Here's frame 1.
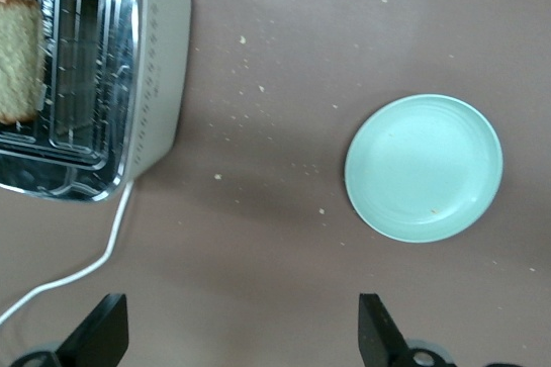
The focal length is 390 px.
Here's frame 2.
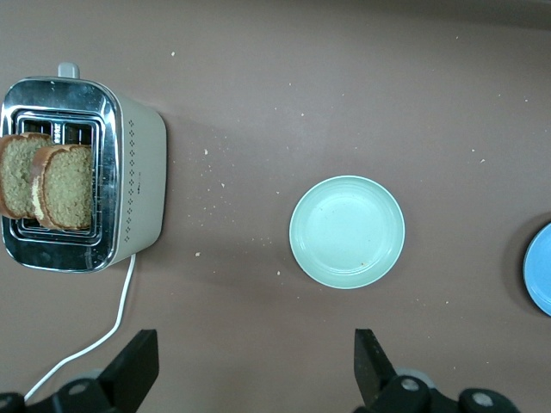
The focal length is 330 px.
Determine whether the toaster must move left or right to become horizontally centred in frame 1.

right

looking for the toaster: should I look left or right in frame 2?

left

